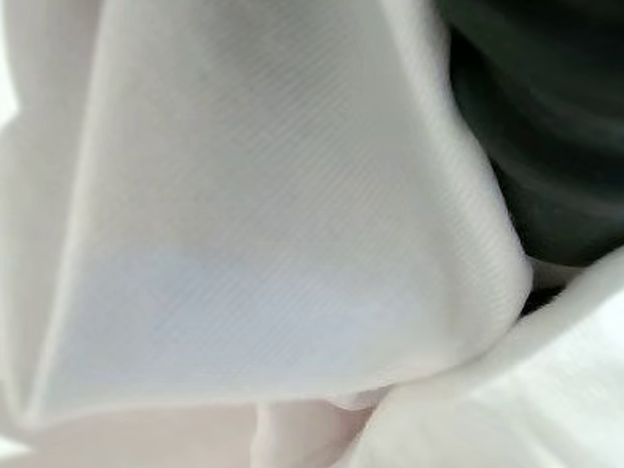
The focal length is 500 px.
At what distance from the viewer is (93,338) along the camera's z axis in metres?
0.06

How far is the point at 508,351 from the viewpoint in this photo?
61mm

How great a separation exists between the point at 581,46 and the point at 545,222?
20 mm

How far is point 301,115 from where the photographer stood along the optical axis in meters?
0.06

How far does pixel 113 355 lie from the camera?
2.47 inches

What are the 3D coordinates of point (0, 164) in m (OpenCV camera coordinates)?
(-0.040, -0.009, 0.069)

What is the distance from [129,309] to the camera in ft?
0.20

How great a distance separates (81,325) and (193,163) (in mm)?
23

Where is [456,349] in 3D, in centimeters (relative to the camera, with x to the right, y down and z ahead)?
(1.8, 1.5, 6.2)

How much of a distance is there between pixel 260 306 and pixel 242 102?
0.02m

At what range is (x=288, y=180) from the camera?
5.8 cm

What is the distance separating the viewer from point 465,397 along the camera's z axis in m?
0.07

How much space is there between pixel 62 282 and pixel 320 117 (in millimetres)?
36

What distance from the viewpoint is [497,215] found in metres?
0.06

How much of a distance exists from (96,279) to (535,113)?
52mm

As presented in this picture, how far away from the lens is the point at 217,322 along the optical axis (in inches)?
2.42

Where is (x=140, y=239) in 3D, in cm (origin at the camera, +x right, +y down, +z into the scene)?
(-1.9, 0.0, 5.9)
